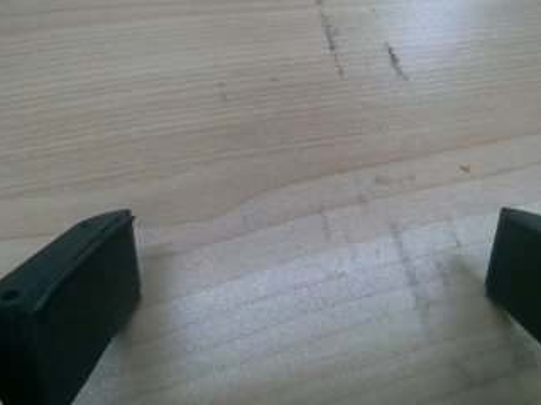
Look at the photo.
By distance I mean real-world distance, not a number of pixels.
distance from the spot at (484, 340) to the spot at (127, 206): 10 centimetres
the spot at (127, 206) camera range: 11 centimetres
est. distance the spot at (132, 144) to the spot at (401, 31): 11 centimetres
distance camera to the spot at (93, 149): 12 centimetres
